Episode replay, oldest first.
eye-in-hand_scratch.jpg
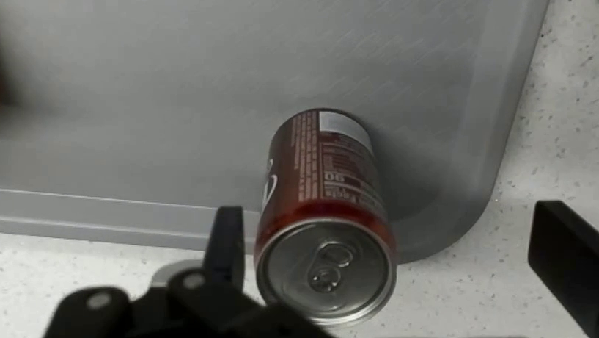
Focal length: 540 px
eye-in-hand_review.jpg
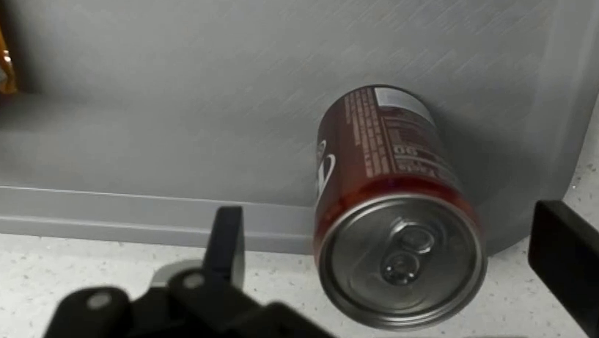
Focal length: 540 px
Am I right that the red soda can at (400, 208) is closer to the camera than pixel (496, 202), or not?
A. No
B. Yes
B
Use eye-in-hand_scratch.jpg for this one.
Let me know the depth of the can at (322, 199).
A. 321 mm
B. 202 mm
B
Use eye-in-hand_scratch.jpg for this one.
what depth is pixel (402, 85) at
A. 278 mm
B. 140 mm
A
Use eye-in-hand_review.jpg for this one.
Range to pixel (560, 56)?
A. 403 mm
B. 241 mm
B
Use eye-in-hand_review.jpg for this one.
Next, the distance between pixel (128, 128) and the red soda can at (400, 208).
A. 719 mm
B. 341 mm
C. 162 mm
C
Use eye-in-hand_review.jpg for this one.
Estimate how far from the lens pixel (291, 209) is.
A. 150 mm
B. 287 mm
B
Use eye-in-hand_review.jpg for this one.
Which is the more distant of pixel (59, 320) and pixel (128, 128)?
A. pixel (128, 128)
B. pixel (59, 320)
A
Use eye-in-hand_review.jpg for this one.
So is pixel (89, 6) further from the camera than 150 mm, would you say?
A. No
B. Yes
B
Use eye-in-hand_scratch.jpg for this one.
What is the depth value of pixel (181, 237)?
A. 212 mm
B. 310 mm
B
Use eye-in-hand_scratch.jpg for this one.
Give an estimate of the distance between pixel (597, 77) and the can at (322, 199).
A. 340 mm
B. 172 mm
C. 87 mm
B
